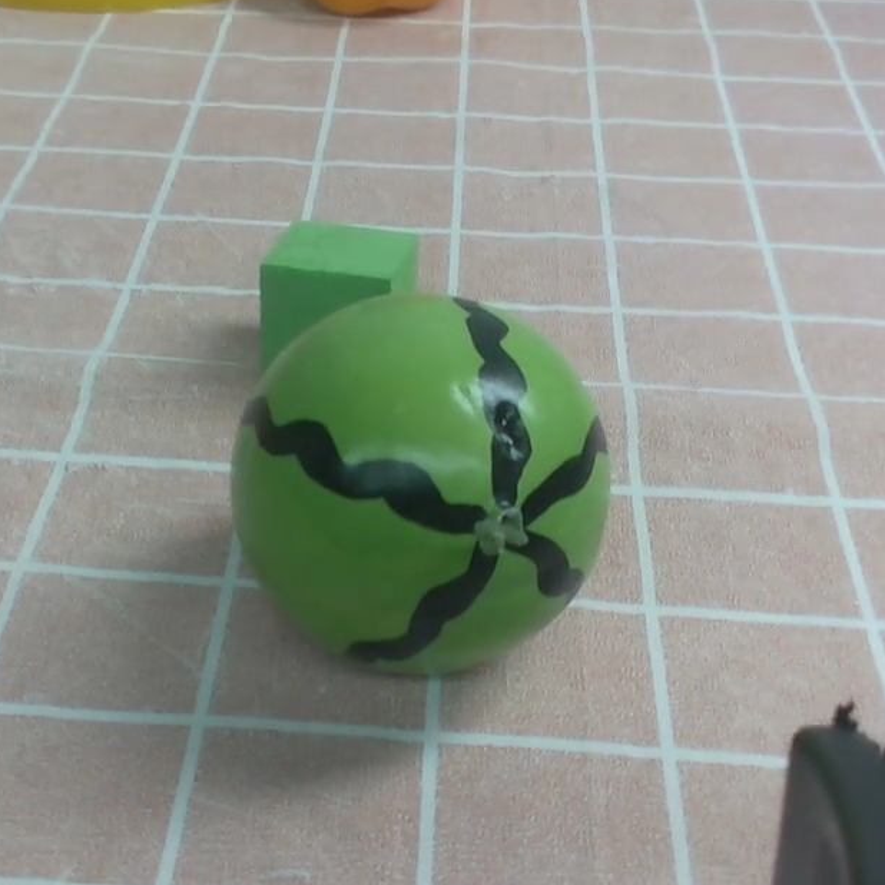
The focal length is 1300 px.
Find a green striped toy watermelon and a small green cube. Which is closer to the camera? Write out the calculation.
Green striped toy watermelon: at (421, 484), depth ≈ 20.1 cm
Small green cube: at (335, 277), depth ≈ 27.3 cm
Comparison: 20.1 < 27.3
Closer: green striped toy watermelon
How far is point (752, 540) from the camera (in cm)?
27.2
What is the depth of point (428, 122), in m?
0.414
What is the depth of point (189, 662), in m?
0.250
